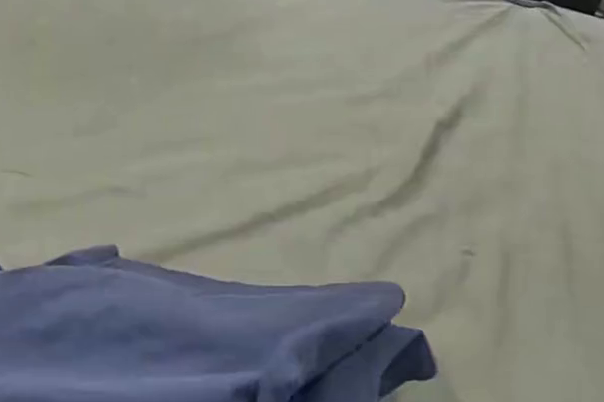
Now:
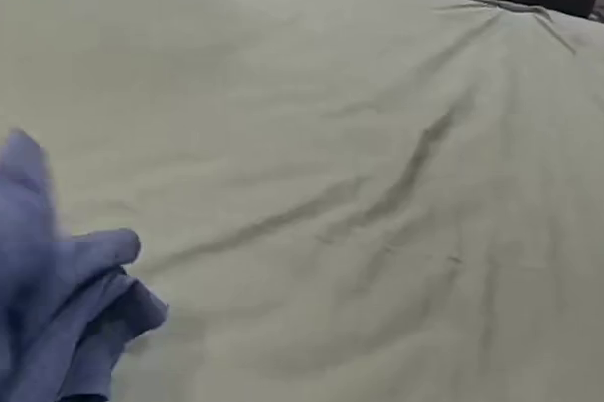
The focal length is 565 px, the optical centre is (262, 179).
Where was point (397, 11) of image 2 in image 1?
[405, 3]
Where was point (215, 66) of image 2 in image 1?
[224, 52]
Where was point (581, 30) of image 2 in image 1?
[590, 27]
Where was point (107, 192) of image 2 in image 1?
[110, 177]
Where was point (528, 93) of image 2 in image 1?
[538, 88]
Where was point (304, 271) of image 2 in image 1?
[315, 261]
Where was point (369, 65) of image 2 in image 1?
[379, 55]
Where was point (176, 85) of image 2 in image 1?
[185, 71]
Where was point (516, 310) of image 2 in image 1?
[527, 305]
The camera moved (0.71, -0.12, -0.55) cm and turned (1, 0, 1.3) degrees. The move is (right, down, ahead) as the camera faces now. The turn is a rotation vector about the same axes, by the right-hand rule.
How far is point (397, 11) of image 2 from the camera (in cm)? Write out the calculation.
Match in image 1: (405, 3)
Lens distortion: too large to triangulate
Depth ~ 84.8 cm
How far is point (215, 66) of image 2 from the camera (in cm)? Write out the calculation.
Match in image 1: (224, 52)
Lens distortion: small
Without the rotation = (224, 52) rotated by (-1, 0, -1.3) degrees = (221, 63)
Parallax in x = 221 - 215 = 6 px, too small to triangulate
Depth ~ 58.5 cm
